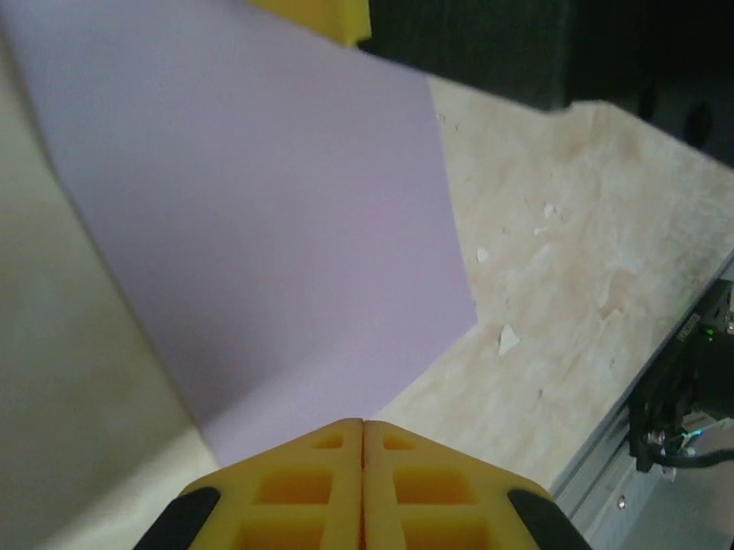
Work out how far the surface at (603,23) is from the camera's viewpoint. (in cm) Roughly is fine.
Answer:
about 7 cm
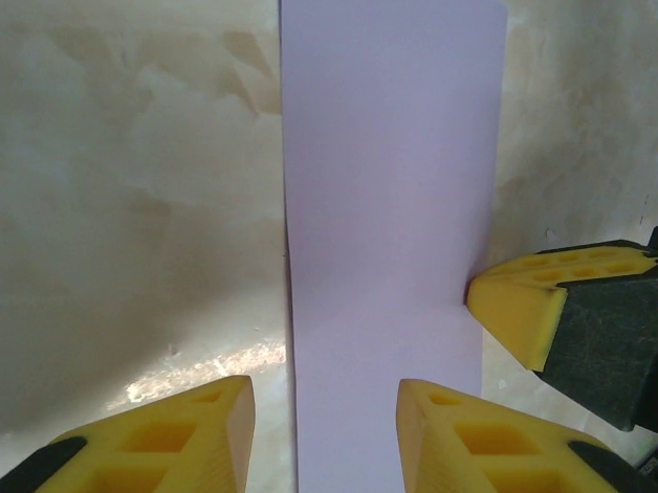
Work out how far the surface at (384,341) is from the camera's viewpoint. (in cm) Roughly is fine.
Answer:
about 15 cm
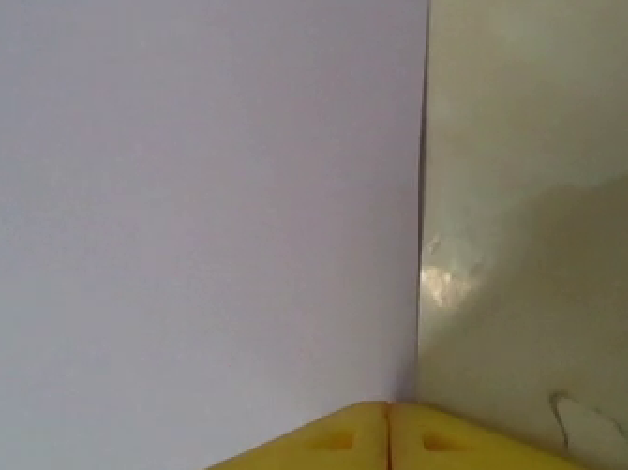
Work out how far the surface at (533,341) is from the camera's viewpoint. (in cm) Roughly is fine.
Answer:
about 8 cm
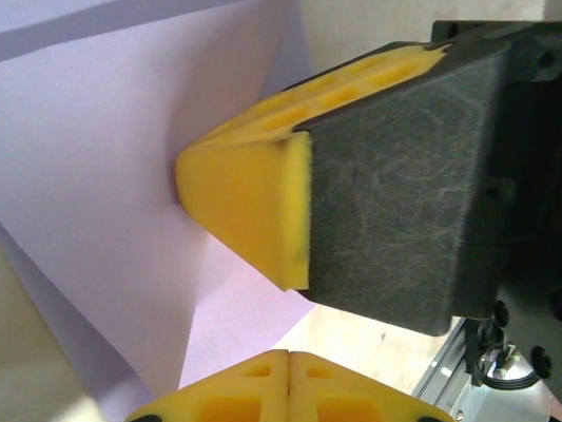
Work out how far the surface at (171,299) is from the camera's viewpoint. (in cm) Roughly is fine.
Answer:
about 11 cm
